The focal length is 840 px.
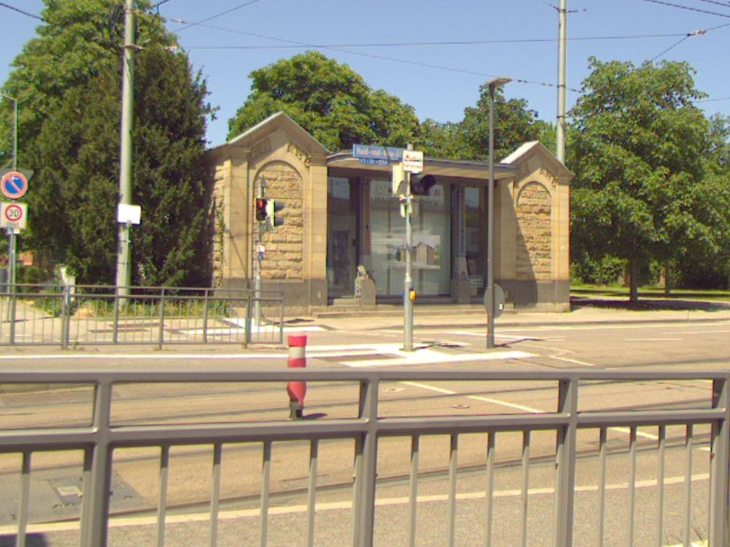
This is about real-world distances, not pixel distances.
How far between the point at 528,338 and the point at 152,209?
1125 cm

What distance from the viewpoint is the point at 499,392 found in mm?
9520

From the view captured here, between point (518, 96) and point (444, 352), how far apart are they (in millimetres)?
28214

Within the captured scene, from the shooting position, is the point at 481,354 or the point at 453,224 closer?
the point at 481,354

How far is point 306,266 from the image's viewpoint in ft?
77.0

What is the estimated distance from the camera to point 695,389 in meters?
9.76

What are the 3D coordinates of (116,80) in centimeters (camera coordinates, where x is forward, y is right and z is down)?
(2215, -656, -490)

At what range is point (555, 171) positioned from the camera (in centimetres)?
2788

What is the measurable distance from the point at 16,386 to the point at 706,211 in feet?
88.2

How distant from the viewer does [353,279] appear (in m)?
24.4

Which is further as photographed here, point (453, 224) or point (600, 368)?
point (453, 224)

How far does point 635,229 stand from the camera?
3190 centimetres

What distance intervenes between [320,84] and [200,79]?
19781 mm

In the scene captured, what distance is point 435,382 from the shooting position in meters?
10.3

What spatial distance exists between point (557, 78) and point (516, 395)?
22.1 metres

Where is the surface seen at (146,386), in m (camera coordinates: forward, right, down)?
(10.13, -2.61, 1.29)

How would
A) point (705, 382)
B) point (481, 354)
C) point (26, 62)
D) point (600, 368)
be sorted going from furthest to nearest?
point (26, 62)
point (481, 354)
point (600, 368)
point (705, 382)

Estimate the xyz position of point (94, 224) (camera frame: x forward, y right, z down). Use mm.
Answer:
(24021, -7698, -1350)

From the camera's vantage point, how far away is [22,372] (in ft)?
32.4

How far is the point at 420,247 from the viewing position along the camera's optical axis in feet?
85.5

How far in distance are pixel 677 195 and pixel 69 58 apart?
24856 mm

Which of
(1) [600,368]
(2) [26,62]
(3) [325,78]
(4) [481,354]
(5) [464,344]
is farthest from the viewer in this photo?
(3) [325,78]

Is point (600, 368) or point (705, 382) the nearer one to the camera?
point (705, 382)
